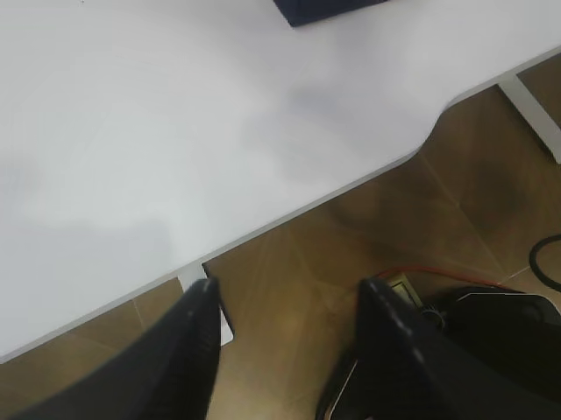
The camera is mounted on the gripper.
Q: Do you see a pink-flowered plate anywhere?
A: no
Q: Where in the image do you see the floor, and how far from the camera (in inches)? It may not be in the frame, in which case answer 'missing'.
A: (351, 228), 43 inches
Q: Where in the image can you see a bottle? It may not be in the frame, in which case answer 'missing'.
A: missing
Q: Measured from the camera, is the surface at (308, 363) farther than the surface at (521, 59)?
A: yes
